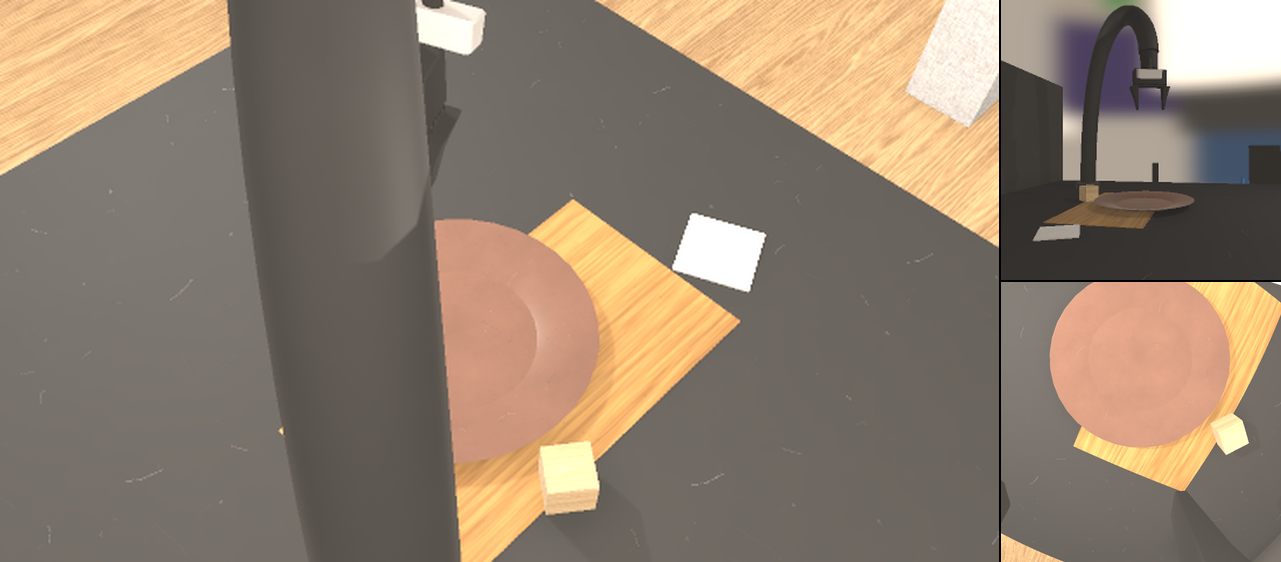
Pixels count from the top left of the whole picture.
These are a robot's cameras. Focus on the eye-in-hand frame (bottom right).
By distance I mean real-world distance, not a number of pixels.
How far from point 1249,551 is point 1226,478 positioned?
0.886ft

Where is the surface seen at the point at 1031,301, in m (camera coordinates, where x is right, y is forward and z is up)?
(-0.165, 0.286, 0.186)

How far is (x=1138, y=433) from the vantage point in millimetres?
345

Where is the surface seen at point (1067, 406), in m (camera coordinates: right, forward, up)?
(-0.109, 0.325, 0.023)

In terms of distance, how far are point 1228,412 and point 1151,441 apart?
0.135 meters

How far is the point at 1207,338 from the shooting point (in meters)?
0.305

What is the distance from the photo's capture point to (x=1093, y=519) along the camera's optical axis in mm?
415

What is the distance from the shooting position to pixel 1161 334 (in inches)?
12.12

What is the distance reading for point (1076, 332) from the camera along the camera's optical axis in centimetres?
29.6

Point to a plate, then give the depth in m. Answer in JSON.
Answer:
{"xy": [1140, 361], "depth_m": 0.319}

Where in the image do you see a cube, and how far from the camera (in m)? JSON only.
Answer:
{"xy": [1229, 433], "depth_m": 0.320}

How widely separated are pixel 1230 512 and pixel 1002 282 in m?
0.602

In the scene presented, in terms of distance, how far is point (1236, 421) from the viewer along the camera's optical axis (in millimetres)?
321

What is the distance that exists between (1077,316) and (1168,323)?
0.130 meters

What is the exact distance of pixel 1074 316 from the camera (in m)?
0.286

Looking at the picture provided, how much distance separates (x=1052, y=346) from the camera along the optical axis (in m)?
0.295
